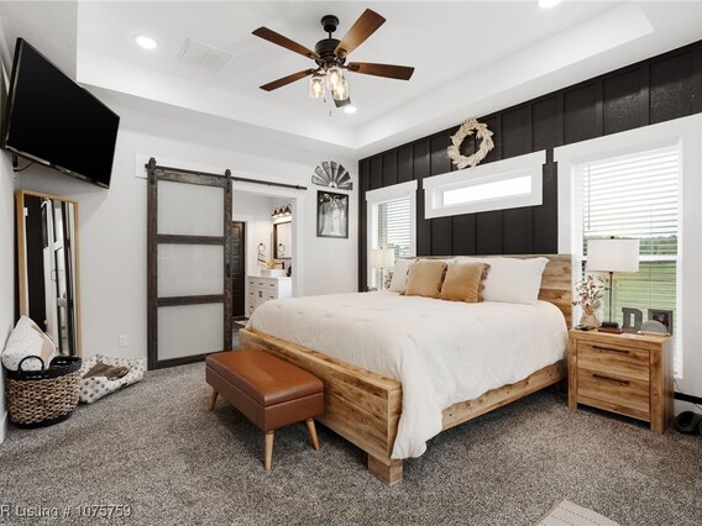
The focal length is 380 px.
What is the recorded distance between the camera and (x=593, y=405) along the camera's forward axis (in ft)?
9.21

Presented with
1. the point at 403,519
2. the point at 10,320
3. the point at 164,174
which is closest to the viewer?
the point at 403,519

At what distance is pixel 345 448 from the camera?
2.26 metres

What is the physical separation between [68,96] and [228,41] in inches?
50.9

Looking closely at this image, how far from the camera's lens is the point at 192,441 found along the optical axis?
2308 millimetres

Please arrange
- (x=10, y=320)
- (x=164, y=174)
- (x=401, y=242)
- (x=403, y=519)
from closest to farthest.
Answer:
(x=403, y=519), (x=10, y=320), (x=164, y=174), (x=401, y=242)

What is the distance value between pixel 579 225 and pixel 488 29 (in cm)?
186

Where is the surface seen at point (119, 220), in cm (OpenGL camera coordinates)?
(-237, 43, -377)

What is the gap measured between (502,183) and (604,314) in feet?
5.22

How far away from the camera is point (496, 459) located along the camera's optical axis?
2170 mm

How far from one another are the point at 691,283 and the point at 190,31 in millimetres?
4202

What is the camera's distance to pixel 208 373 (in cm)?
273

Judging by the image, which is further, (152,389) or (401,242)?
(401,242)

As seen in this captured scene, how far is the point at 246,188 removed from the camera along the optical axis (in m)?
4.65

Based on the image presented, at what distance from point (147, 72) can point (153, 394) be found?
299 centimetres

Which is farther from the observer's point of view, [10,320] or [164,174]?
[164,174]

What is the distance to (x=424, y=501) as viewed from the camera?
1.78 metres

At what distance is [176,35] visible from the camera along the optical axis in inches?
119

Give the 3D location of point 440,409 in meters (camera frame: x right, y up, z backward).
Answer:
(0.48, -0.79, -2.08)

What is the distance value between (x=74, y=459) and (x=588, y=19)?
4.57 m

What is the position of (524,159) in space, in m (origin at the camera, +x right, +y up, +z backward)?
(1.70, 1.02, -3.81)

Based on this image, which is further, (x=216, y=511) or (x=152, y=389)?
(x=152, y=389)

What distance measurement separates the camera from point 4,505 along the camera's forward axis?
1661 mm
